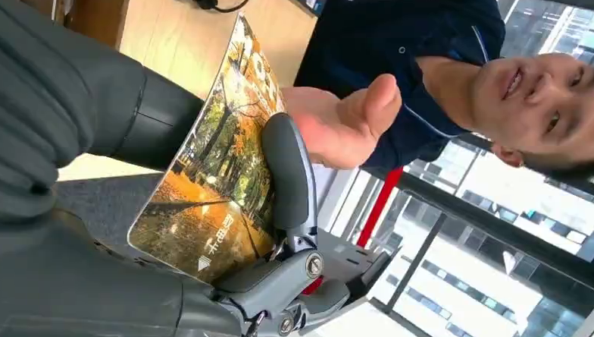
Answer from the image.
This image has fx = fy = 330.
Query: What depth does the camera see pixel [195, 69] at in inches? Use a full sentence.
Result: The distance between the camera and pixel [195, 69] comes out to 17.2 inches.
Query: How far is pixel [84, 195] from me, looking through this camera in inches? Use a full sentence.
Result: From the lens, pixel [84, 195] is about 47.1 inches away.
Query: Depth comparison between pixel [135, 15] and pixel [100, 223]: which is farther? Use a full sentence.
Result: Comparing pixel [135, 15] with pixel [100, 223], the object at greater depth is pixel [100, 223].
